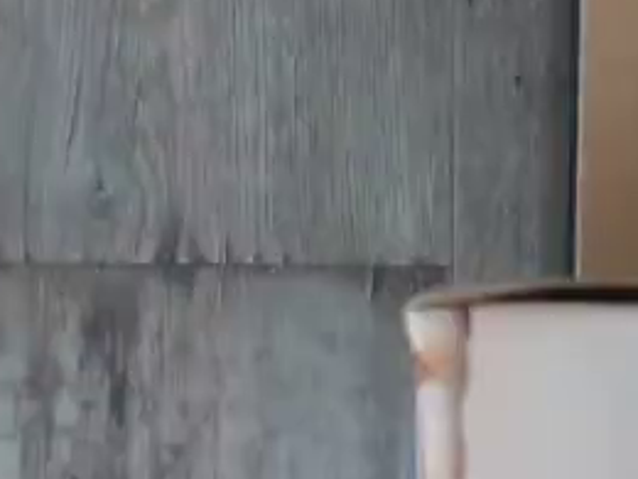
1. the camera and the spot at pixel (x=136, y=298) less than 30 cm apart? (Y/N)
N.
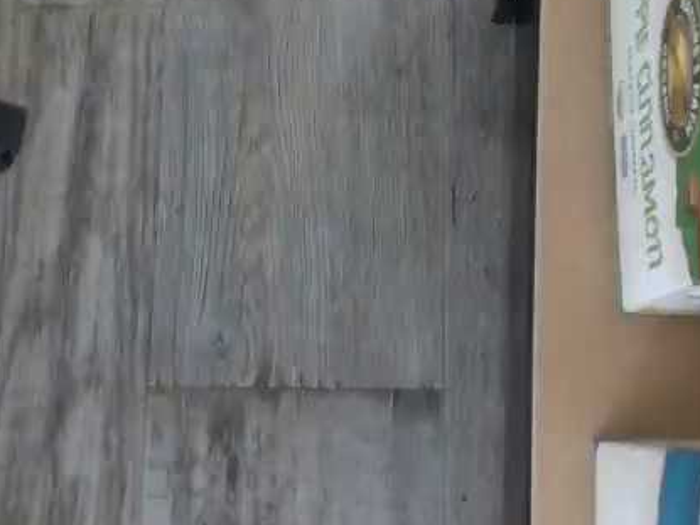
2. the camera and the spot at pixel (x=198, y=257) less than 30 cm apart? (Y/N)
N.
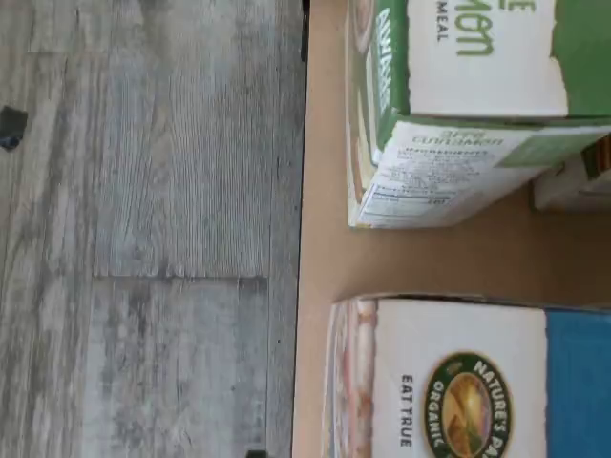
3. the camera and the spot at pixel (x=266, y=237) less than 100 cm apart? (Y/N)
Y.
